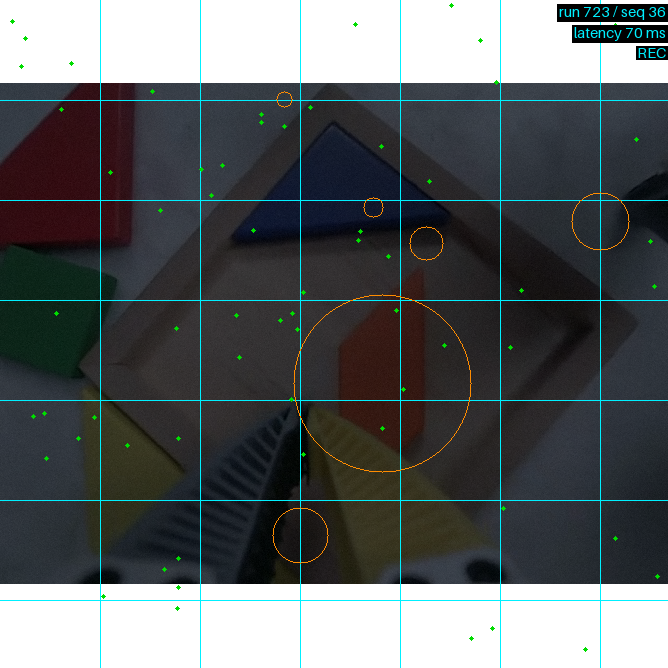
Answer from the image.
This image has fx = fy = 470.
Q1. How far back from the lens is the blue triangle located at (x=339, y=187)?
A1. Around 149 millimetres.

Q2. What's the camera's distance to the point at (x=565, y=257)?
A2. Around 151 millimetres.

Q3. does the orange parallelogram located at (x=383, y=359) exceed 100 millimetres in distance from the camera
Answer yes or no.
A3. Yes.

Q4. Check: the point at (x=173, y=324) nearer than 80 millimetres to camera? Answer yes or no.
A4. No.

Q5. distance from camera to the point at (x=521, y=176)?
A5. Around 154 millimetres.

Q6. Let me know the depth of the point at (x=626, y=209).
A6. Around 149 millimetres.

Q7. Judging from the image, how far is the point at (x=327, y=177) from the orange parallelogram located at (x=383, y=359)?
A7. Around 60 millimetres.

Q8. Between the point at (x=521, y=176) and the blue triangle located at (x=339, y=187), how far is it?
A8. Around 60 millimetres.

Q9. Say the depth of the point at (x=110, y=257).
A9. Around 162 millimetres.

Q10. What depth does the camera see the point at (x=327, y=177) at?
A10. Around 150 millimetres.

